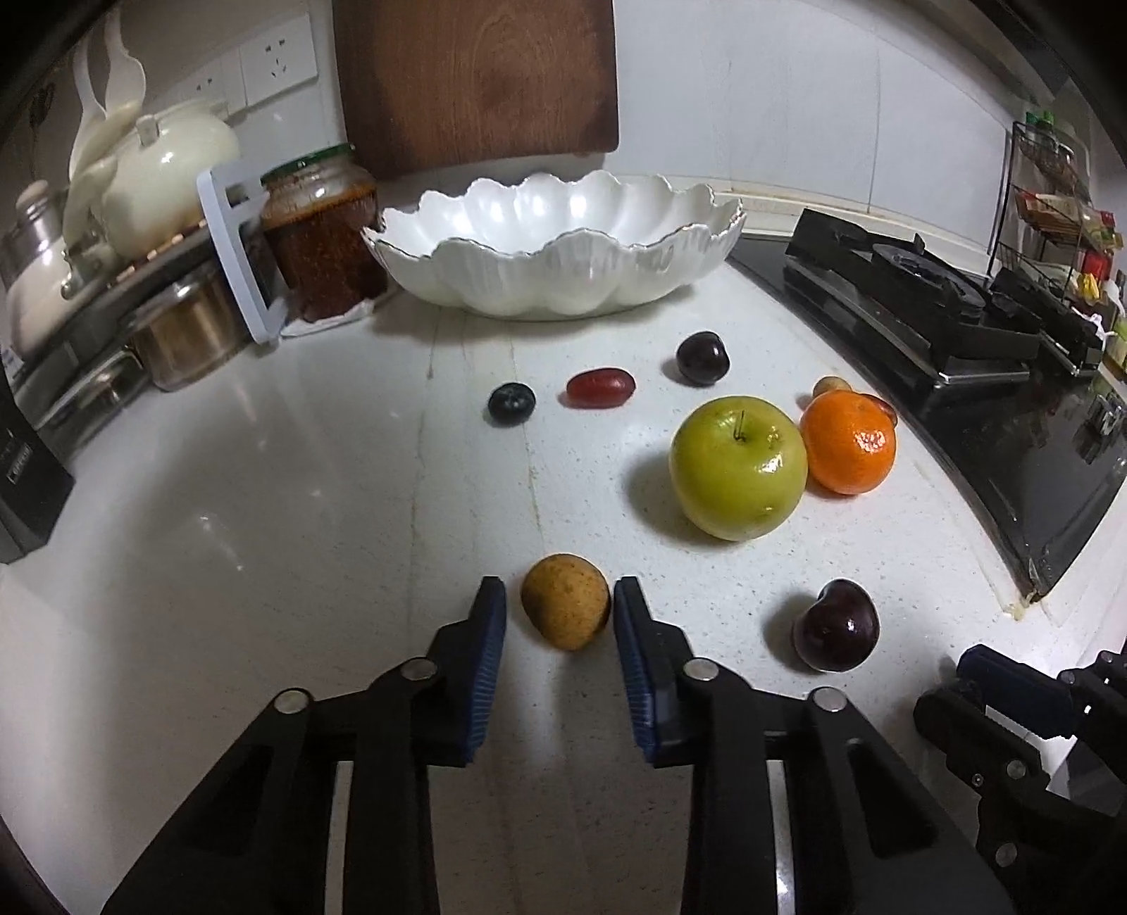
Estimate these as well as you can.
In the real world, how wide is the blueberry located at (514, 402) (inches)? 0.9 inches
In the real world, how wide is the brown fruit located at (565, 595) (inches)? 0.9 inches
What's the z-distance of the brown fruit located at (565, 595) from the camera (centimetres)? 11.3 centimetres
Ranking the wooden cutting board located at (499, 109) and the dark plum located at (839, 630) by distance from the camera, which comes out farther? the wooden cutting board
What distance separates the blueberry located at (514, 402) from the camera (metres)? 0.194 metres
